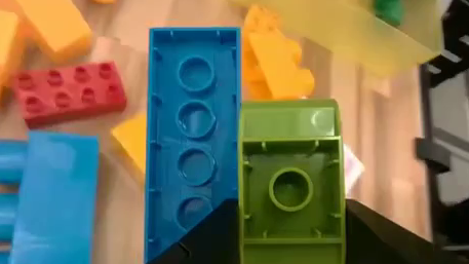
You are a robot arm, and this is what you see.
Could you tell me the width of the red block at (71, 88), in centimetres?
3.6 centimetres.
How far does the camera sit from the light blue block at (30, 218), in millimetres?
180 millimetres.
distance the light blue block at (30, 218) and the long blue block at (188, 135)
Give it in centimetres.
11.8 centimetres.
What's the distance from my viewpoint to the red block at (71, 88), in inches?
8.7 inches.
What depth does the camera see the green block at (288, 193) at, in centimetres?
10.6 centimetres.
